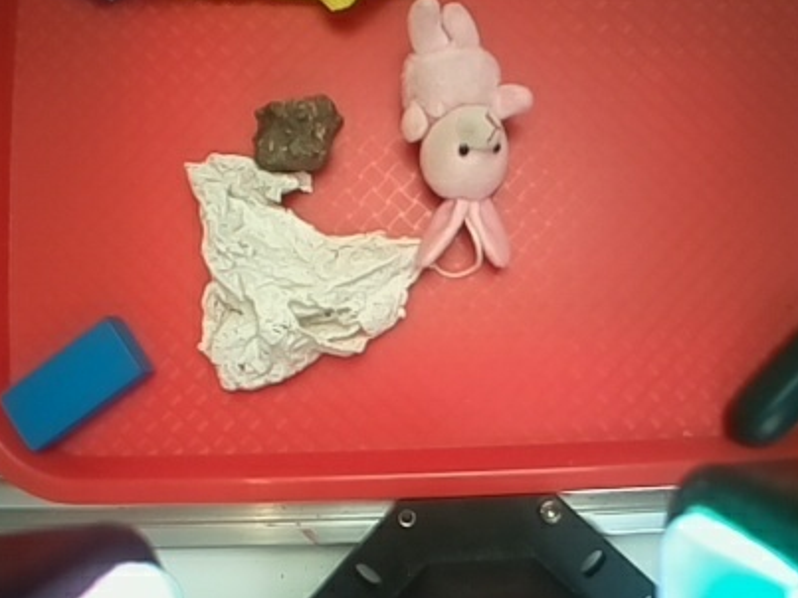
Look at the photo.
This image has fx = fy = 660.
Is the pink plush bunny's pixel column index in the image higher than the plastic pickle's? no
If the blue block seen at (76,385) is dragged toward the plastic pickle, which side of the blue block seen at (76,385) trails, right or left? left
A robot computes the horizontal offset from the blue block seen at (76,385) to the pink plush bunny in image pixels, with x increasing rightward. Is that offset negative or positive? positive
